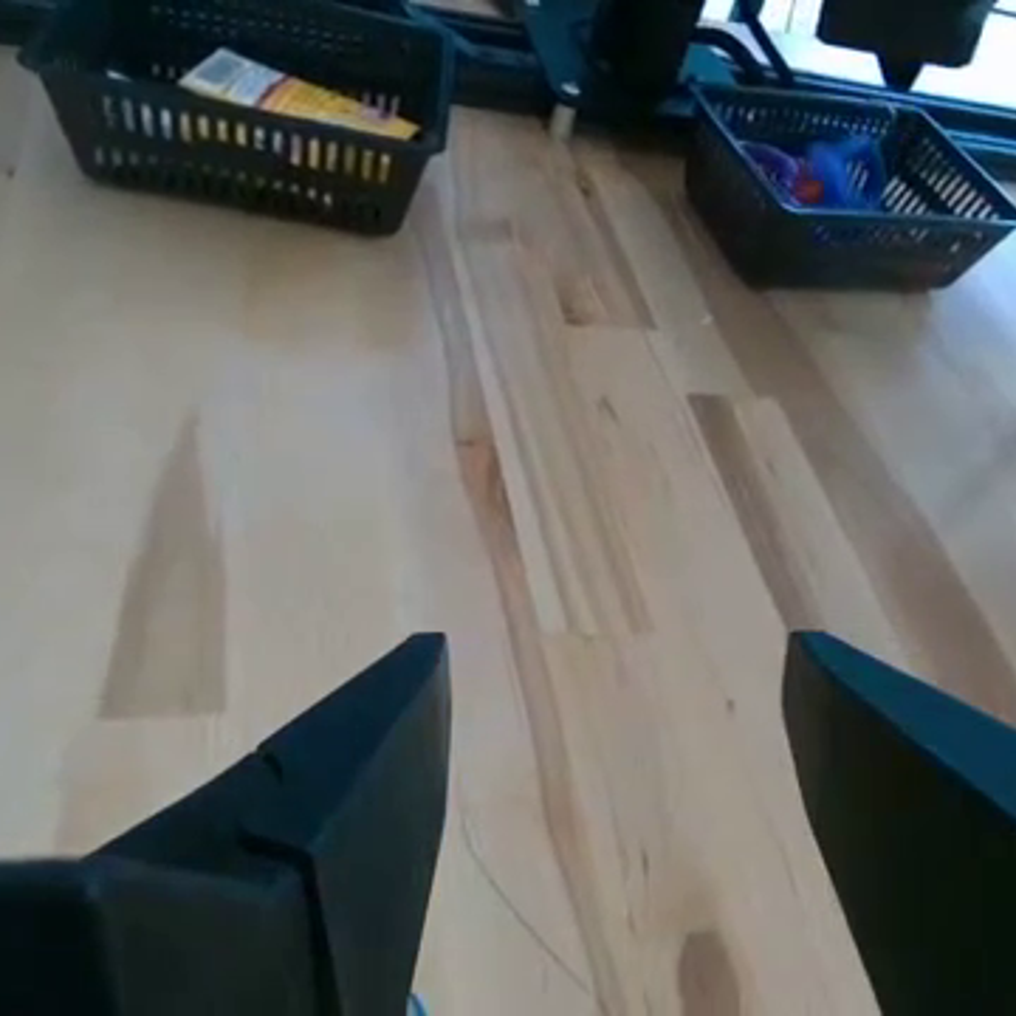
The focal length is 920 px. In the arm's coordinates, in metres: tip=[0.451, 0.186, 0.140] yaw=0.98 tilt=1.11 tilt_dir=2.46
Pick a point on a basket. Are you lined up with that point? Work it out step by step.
Basket: pixel (156, 139)
Going straight down, the gripper lands at: (482, 999)
Gap right in the image ≈ -0.152 m
Gap up in the image ≈ 0.287 m
Image right, in the arm's axes = (cos(yaw), sin(yaw)) = (cos(0.98), sin(0.98)) = (0.557, 0.830)
Image up, in the arm's axes = (-sin(yaw), cos(yaw)) = (-0.830, 0.557)
Move = gap right × image right + gap up × image up = -0.152 × (0.557, 0.830) + 0.287 × (-0.830, 0.557) = (-0.323, 0.034) m
New position = tip + move = (0.451, 0.186) + (-0.323, 0.034) = (0.128, 0.220) m
Distance to move = √((-0.323)² + 0.034²) = 0.325 m
Lined up (within 0.02 m)? 0.325 ≥ 0.02, so no
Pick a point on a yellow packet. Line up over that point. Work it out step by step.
Yellow packet: pixel (258, 80)
Going straight down, the gripper lands at: (482, 999)
Gap right in the image ≈ -0.125 m
Gap up in the image ≈ 0.347 m
Image right, in the arm's axes = (cos(yaw), sin(yaw)) = (cos(0.98), sin(0.98)) = (0.557, 0.830)
Image up, in the arm's axes = (-sin(yaw), cos(yaw)) = (-0.830, 0.557)
Move = gap right × image right + gap up × image up = -0.125 × (0.557, 0.830) + 0.347 × (-0.830, 0.557) = (-0.358, 0.090) m
New position = tip + move = (0.451, 0.186) + (-0.358, 0.090) = (0.093, 0.276) m
Distance to move = √((-0.358)² + 0.090²) = 0.369 m
Lined up before the move (within 0.02 m)? 0.369 ≥ 0.02, so no
